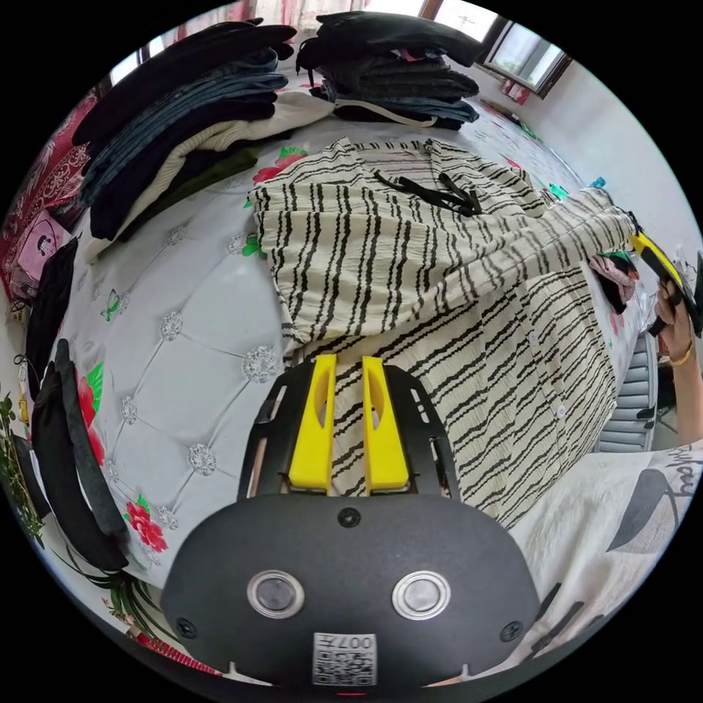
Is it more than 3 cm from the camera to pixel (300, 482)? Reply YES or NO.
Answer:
YES
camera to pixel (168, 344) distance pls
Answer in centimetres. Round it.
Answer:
18 cm
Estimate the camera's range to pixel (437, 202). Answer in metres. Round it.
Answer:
0.21 m
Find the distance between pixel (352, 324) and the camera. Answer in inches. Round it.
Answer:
7 in
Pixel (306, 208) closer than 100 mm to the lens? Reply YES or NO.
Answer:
NO
